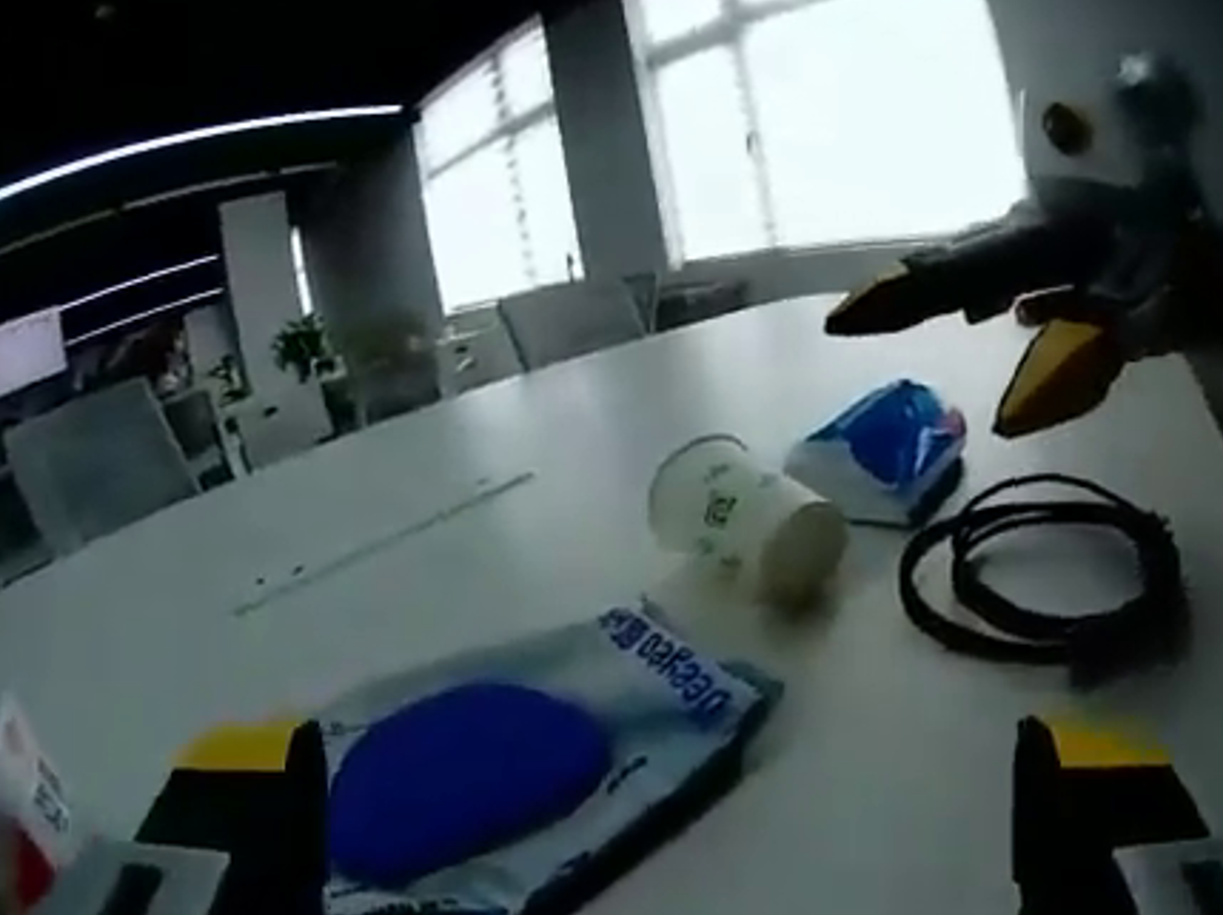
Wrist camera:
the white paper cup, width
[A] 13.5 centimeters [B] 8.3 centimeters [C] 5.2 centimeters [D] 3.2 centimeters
C
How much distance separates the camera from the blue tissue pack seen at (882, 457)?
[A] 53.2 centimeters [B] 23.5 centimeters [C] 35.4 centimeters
C
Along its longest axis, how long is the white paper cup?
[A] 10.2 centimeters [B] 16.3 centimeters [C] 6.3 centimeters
A
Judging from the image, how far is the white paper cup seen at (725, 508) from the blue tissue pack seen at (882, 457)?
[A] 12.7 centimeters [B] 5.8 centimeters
A
